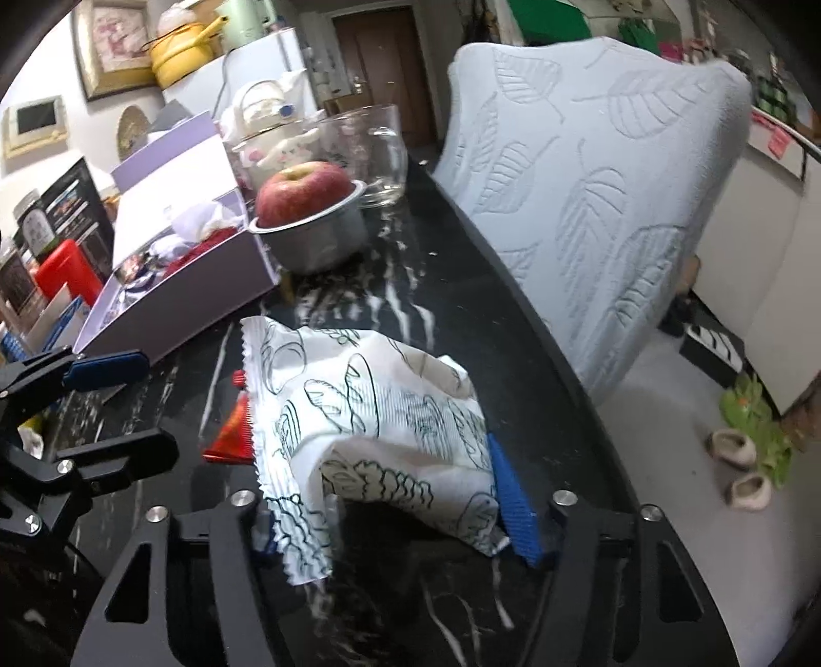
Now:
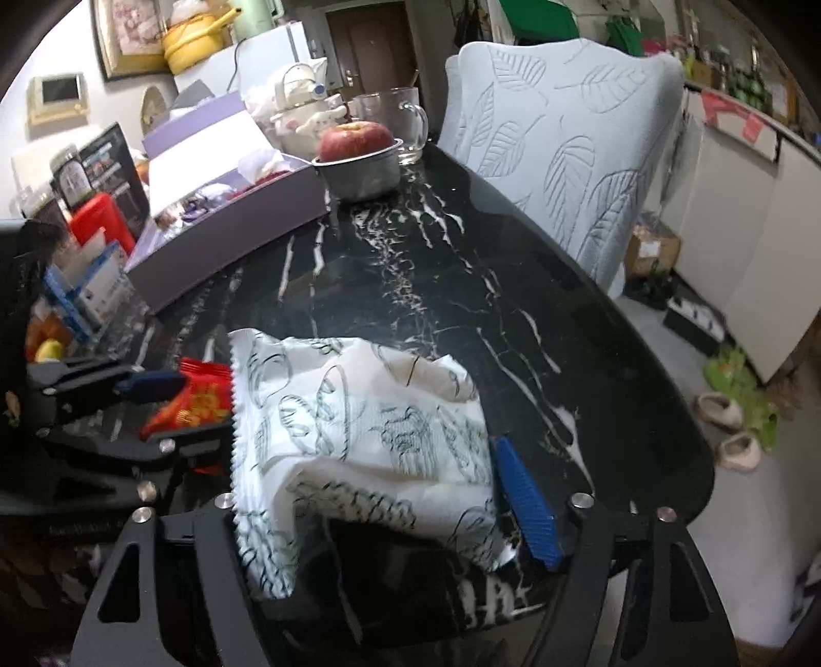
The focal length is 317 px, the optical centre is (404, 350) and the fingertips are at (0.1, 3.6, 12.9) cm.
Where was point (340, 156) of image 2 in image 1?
[276, 221]
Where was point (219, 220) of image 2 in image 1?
[155, 299]
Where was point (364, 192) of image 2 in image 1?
[313, 263]
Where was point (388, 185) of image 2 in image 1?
[347, 250]
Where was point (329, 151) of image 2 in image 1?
[263, 213]
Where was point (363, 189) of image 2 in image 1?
[312, 260]
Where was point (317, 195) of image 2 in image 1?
[259, 267]
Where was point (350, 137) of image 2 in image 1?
[287, 194]
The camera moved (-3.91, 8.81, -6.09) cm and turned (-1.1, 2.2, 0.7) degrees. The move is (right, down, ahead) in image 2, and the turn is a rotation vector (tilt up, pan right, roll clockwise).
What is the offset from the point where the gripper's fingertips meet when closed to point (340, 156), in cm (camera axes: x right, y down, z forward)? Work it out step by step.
In image 1: (276, 221)
Lens distortion: large, but it mostly cancels out here
Corrected for the turn = (276, 221) rotated by (1.1, -2.2, -0.7) degrees = (259, 213)
Shift in x = 259 - 340 = -81 px
Pixels from centre = 259 - 404 = -145 px
Depth = (focal length · move right - pixels from centre · move ahead) / shift = (317 · (-3.91) - (-145) · (-6.09)) / (-81) = (-1239.47 - 883.05) / (-81) = -2122.52 / (-81) = 26.2 cm
Right of the camera ≈ -6.1 cm
Down from the camera ≈ -18.9 cm
From the fingertips = (right, down, depth) - fingertips = (-6.1, -18.9, 26.2) - (0.1, 3.6, 12.9) = (-6.2, -22.5, 13.3) cm
Between the fingers? no
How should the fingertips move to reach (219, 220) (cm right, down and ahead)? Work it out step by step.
In image 1: (155, 299)
Lens distortion: too large to triangulate
Depth ≈ 24.5 cm
Right of the camera ≈ -17.5 cm
Down from the camera ≈ -12.3 cm
From the fingertips = (right, down, depth) - fingertips = (-17.5, -12.3, 24.5) - (0.1, 3.6, 12.9) = (-17.6, -15.9, 11.6) cm
Between the fingers? no
